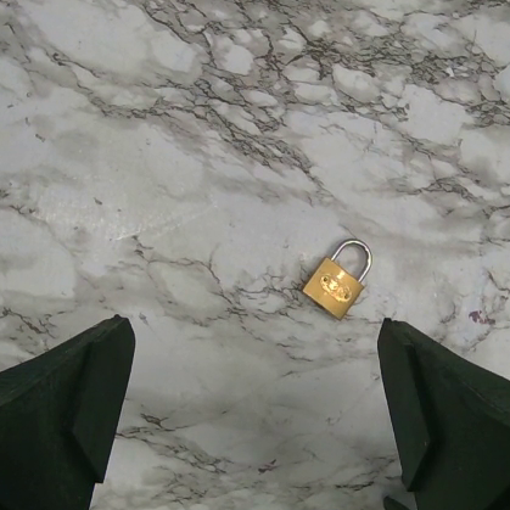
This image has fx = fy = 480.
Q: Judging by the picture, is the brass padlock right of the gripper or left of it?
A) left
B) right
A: B
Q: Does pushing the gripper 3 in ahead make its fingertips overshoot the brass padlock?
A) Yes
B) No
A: B
